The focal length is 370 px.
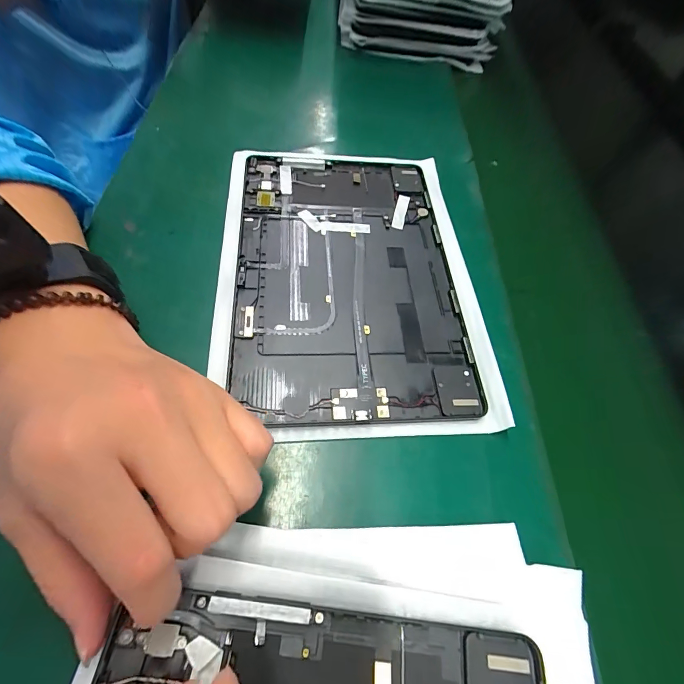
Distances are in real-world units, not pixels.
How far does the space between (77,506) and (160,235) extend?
0.24 meters

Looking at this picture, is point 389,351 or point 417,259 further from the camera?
point 417,259

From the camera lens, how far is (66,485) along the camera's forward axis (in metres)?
0.11

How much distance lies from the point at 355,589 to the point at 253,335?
6.28 inches

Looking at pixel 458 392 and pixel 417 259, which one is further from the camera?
pixel 417 259

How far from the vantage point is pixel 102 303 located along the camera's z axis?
0.610 ft

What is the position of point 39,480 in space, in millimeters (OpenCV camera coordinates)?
(-90, 41, 109)

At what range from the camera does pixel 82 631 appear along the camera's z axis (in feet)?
0.43

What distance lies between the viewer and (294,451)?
0.22 m

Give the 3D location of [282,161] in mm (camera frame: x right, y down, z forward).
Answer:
(-55, -166, 339)

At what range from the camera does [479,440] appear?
23.5 centimetres

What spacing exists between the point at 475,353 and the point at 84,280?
23.9 centimetres

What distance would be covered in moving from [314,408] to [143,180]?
259 millimetres

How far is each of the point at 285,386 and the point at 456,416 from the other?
112 mm

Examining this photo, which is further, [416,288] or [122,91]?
[122,91]

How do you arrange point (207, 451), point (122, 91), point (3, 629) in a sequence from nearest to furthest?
point (207, 451) → point (3, 629) → point (122, 91)

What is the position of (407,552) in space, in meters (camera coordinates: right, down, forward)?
(0.031, 0.099, 0.175)

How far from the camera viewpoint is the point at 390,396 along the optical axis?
24.2 centimetres

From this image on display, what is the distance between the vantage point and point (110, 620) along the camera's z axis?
5.43 inches

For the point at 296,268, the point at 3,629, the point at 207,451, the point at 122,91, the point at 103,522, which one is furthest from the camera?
the point at 122,91

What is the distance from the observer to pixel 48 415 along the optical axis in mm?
117

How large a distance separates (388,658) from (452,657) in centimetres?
2.6

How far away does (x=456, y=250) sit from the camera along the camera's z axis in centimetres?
30.4
